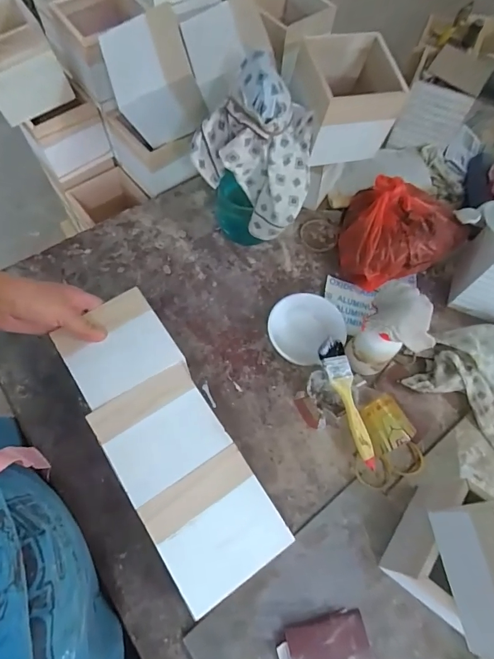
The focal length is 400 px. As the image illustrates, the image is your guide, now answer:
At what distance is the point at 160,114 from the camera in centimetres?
60.1

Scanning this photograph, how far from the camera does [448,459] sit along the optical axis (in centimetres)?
55.8

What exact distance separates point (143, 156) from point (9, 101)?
0.693 feet

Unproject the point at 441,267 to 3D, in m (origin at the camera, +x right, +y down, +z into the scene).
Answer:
(0.347, -0.110, 0.710)

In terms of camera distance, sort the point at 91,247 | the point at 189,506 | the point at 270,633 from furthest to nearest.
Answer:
the point at 91,247
the point at 270,633
the point at 189,506

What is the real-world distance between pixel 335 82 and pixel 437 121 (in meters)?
0.225

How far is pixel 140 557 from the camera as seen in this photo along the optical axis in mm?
498

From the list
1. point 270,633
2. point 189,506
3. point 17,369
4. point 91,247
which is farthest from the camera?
point 91,247

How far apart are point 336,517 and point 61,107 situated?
0.770 m

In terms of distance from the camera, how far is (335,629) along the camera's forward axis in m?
0.459

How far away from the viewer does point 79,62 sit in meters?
0.622

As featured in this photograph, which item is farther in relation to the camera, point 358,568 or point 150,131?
point 150,131

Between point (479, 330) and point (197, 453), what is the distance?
0.458 m

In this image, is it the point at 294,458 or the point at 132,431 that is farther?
the point at 294,458

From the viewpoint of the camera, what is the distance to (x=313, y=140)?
1.854ft

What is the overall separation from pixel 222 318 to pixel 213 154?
243mm

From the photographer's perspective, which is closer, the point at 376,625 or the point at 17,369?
the point at 376,625

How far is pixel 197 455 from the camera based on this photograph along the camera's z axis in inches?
17.30

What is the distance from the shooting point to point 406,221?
61.4 centimetres

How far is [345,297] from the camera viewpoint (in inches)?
25.99

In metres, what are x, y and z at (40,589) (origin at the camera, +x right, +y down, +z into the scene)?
(-0.148, 0.187, 0.286)

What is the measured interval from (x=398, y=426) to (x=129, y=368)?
0.349m

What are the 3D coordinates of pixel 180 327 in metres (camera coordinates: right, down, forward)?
(-0.106, -0.003, 0.631)
